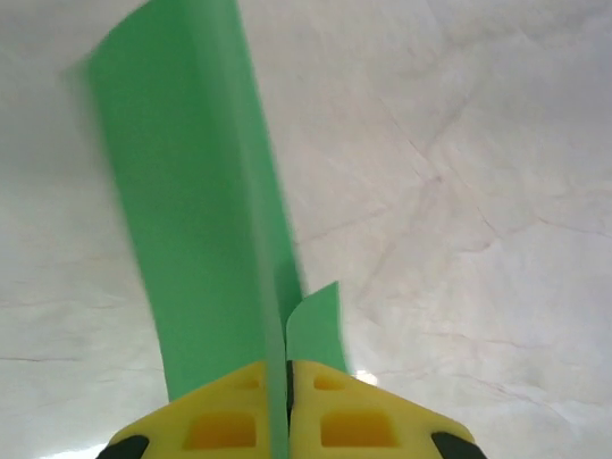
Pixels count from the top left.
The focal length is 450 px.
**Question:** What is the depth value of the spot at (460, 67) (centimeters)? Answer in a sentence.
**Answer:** The depth is 26.6cm.

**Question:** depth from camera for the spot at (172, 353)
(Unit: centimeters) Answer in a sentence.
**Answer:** The spot at (172, 353) sits about 20.7cm away.

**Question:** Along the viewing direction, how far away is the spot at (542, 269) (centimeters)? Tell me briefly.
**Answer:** Roughly 29.8cm from the viewpoint.

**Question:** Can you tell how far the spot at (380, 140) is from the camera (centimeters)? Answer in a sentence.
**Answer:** It's 24.7cm away.

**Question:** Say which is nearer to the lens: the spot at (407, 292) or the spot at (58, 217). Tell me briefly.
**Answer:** Closer: the spot at (58, 217)

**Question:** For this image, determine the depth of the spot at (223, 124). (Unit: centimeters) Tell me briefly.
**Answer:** Depth: 21.3cm.

